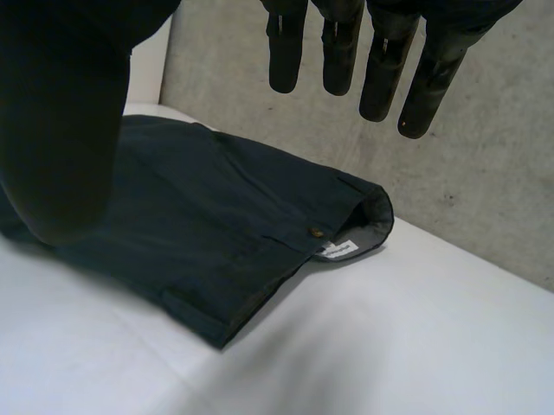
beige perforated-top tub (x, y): not found
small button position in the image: (x=313, y=230)
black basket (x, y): black basket not found
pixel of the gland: not found
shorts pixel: (x=200, y=225)
